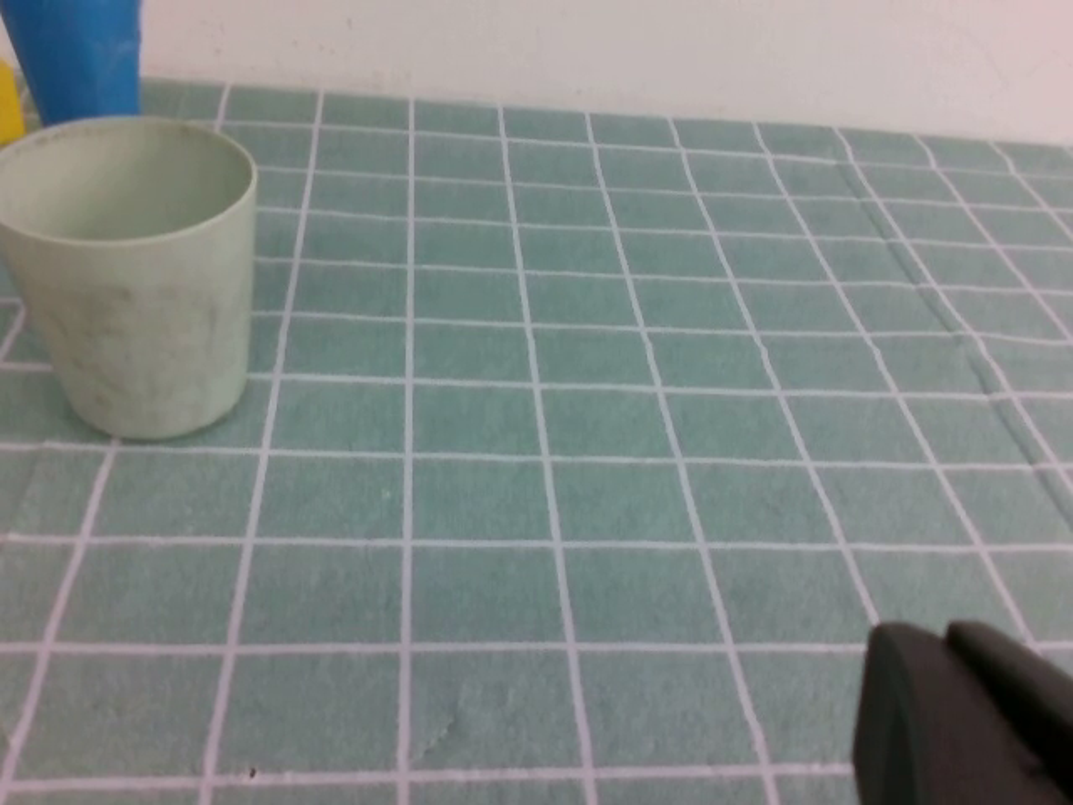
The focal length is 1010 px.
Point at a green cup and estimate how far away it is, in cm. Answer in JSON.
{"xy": [138, 272], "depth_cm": 29.3}
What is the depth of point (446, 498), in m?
0.35
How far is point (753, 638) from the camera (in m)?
0.32
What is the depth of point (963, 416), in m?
0.42
